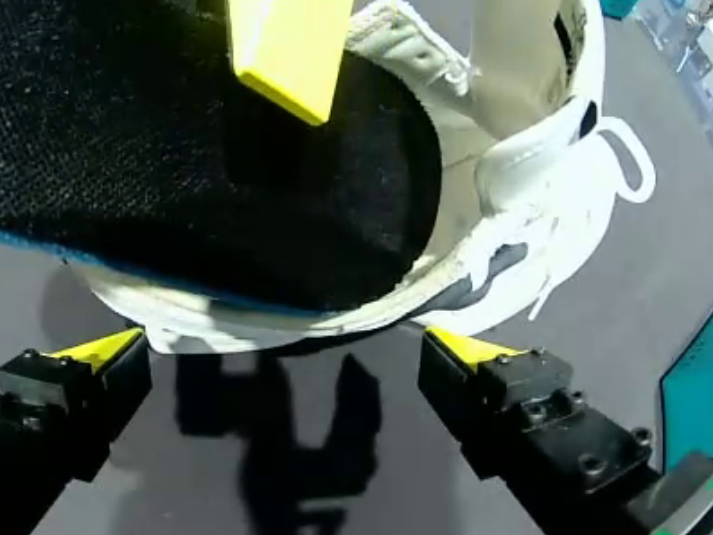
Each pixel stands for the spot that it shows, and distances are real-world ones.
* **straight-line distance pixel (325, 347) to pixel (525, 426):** 13.0 cm
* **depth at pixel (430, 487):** 18.3 cm
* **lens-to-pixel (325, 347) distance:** 19.0 cm
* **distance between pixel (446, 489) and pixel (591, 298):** 15.8 cm
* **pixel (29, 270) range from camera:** 15.8 cm
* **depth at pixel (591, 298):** 23.6 cm
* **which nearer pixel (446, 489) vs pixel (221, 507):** pixel (221, 507)
